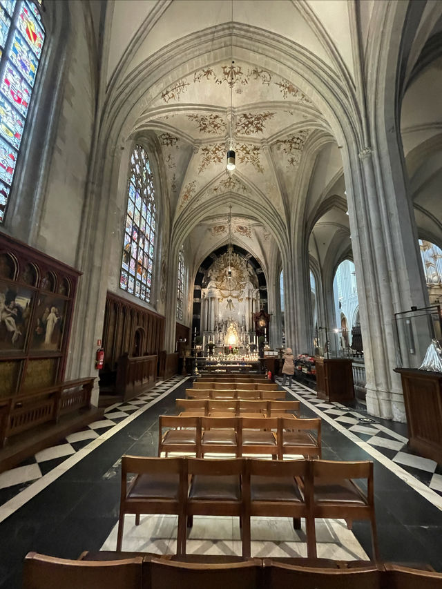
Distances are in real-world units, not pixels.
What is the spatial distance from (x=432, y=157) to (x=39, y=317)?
15.4m

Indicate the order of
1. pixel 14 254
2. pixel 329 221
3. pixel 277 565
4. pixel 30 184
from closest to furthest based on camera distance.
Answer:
1. pixel 277 565
2. pixel 14 254
3. pixel 30 184
4. pixel 329 221

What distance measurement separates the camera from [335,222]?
16.3 m

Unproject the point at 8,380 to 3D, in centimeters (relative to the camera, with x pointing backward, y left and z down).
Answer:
(-364, 321, 129)

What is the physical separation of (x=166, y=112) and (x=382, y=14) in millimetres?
6466

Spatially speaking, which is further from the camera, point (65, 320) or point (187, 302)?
point (187, 302)

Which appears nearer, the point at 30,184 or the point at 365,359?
the point at 30,184

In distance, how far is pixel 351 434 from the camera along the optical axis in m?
3.83

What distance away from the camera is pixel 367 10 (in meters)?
5.92

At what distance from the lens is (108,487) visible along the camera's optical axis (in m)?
2.31

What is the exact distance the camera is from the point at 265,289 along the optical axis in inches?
855

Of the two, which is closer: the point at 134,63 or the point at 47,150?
the point at 47,150

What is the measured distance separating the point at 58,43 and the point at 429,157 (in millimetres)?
13660

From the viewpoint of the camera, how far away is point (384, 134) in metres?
5.74

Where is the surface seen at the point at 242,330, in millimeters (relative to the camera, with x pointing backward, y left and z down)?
(-20766, -1813, 3090)

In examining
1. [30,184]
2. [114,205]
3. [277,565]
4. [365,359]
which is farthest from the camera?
[114,205]

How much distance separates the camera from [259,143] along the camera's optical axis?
11266mm

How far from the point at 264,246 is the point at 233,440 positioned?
1922 centimetres

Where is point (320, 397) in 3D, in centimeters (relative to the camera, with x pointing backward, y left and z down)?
(-663, -274, 283)

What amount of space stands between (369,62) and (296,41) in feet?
7.34

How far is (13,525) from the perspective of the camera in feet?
5.92

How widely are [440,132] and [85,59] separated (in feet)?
37.5

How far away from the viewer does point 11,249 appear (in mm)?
3674
